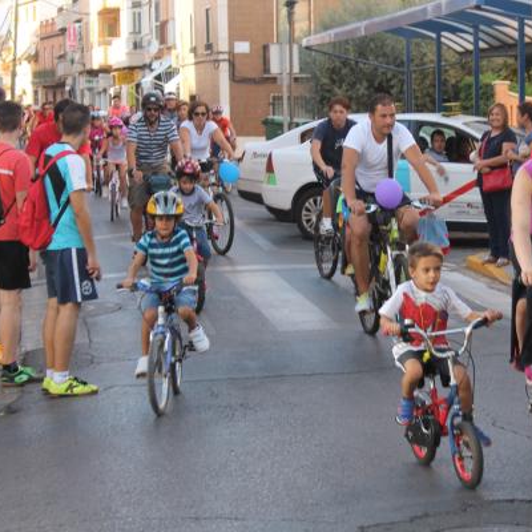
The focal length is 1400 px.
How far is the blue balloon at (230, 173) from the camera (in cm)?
1370.3
